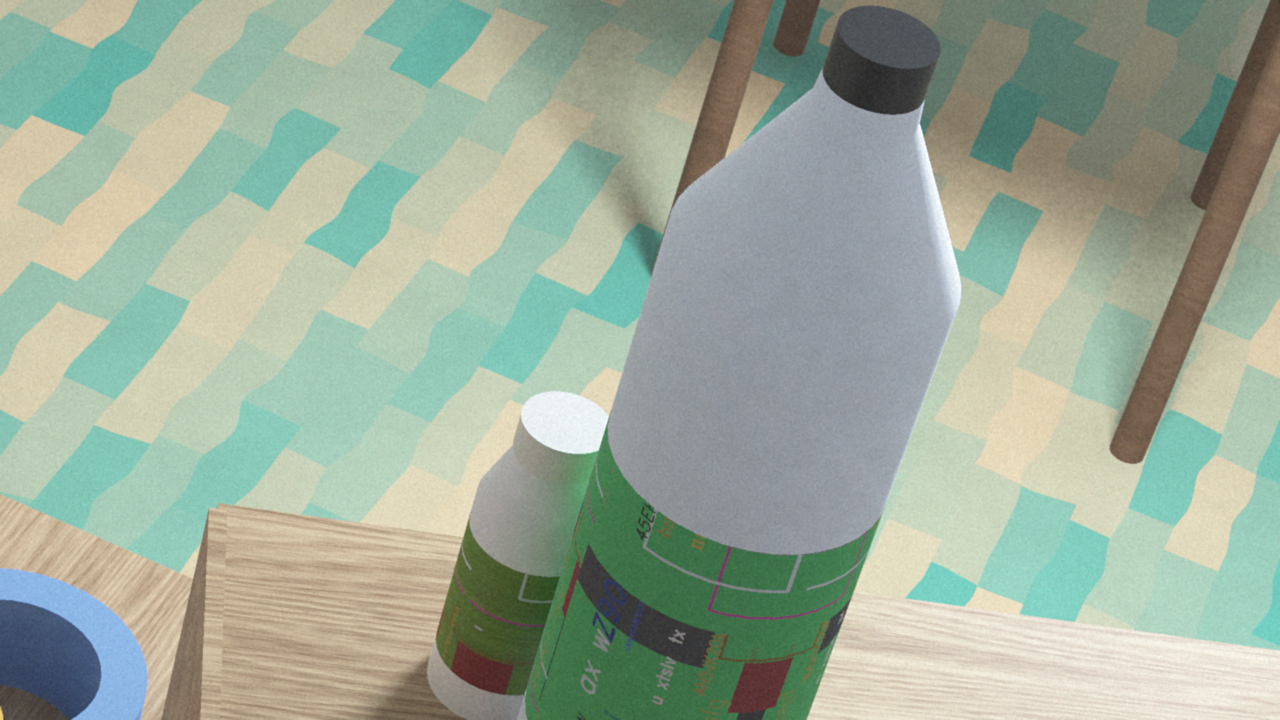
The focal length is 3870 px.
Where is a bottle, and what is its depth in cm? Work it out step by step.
Pixel: (514, 558)
Edge pixels: (462, 539), (561, 569)
Span in pixels = sqrt((561 - 462)**2 + (569 - 539)**2) = 103 px
Actual span ~ 3.5 cm
Depth = focal length * actual span / span in pixels = 3870 * 3.5 / 103 = 131.5 cm
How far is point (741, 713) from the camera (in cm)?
118.0
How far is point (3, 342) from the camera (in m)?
2.772
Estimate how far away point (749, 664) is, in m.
1.167
